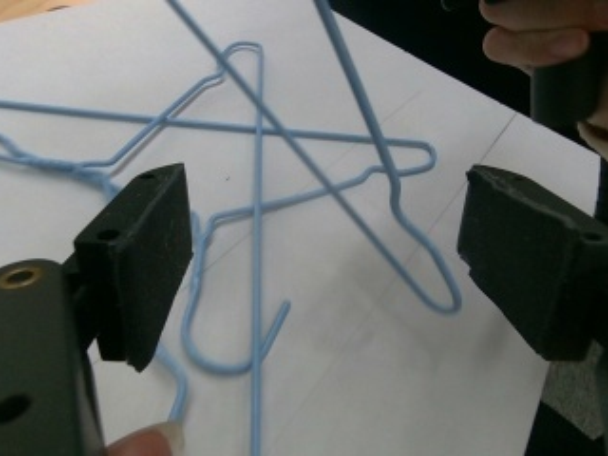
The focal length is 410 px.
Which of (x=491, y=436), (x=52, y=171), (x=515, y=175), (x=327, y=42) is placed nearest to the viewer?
(x=515, y=175)

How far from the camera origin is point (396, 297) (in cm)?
26.8

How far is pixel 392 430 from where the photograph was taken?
21.5cm

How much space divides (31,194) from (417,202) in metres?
0.27

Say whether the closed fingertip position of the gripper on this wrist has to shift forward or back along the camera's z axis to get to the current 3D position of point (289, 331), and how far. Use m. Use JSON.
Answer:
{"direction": "forward", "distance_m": 0.128}

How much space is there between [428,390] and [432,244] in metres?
0.11

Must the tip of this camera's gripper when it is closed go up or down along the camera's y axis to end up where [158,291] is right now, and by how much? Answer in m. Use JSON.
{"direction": "down", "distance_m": 0.019}

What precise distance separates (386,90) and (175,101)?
21.1 cm

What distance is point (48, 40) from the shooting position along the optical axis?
0.35 m

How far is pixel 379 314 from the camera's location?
10.10 inches

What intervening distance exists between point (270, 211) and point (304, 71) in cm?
18.9

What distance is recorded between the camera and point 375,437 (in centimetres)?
21.1

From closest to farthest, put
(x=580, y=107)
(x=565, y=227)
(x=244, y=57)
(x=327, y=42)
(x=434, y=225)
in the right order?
(x=565, y=227)
(x=580, y=107)
(x=434, y=225)
(x=244, y=57)
(x=327, y=42)

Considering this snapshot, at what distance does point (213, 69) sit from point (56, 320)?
35.7 centimetres

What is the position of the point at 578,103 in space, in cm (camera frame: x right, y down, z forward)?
(11.1, -5.0, 16.6)

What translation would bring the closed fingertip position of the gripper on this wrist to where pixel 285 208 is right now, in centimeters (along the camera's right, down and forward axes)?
(-1.7, -1.0, 18.5)

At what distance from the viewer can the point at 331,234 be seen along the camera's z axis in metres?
0.29

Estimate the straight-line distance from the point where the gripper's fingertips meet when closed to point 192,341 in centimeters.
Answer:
14.4

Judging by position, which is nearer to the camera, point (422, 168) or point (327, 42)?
point (422, 168)

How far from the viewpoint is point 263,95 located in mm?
369

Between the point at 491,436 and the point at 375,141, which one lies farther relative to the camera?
the point at 375,141

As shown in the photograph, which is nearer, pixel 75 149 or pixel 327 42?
pixel 75 149

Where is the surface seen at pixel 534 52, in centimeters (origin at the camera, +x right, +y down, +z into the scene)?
(9.0, -6.8, 15.9)

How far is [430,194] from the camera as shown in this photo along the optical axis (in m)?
0.34

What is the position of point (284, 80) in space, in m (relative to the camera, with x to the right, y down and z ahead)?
(-0.019, -0.140, 0.391)

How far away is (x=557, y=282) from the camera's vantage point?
78mm

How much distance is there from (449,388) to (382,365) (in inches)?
1.60
